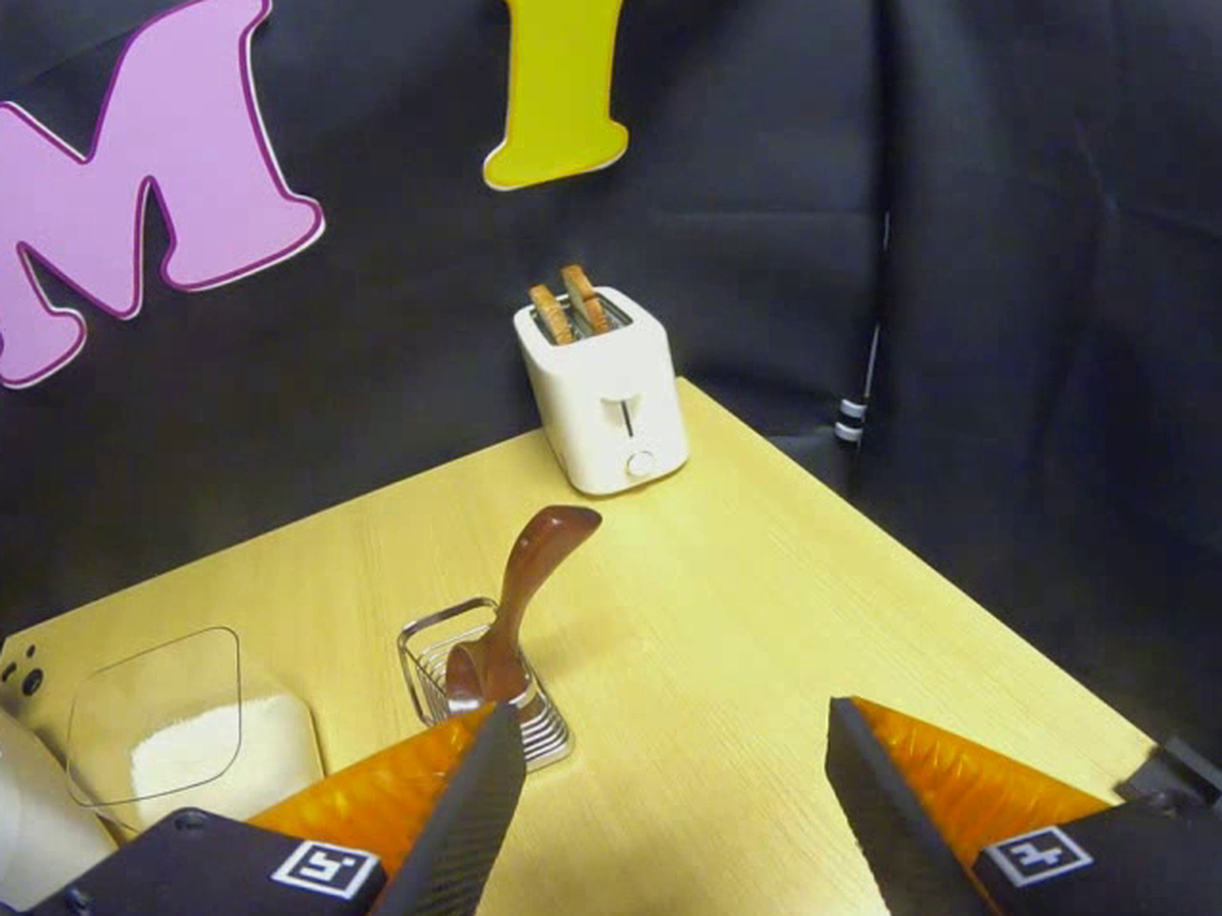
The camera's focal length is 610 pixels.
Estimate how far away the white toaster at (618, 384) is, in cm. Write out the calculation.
True size ≈ 13.0 cm
Opposite edges: (538, 409), (673, 368)
Size in pixels = sqrt((673 - 538)^2 + (409 - 368)^2) = 141 px
Depth = focal length * true size / size in pixels = 610 * 13.0 / 141 = 56.2 cm
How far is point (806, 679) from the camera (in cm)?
39.1
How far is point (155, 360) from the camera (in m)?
0.43
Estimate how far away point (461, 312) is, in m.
0.60
